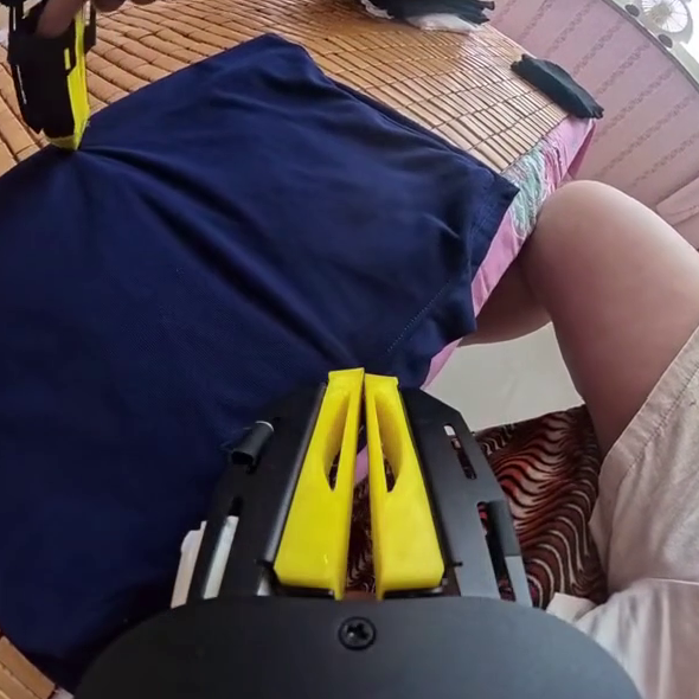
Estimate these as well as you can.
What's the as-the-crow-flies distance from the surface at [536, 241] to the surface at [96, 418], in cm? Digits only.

47.3

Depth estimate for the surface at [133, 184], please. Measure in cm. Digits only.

19.5

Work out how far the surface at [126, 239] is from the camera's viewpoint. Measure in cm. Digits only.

18.2

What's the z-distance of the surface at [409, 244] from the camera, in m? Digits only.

0.238

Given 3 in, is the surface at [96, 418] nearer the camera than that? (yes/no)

No.

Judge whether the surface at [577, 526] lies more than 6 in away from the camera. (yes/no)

Yes.

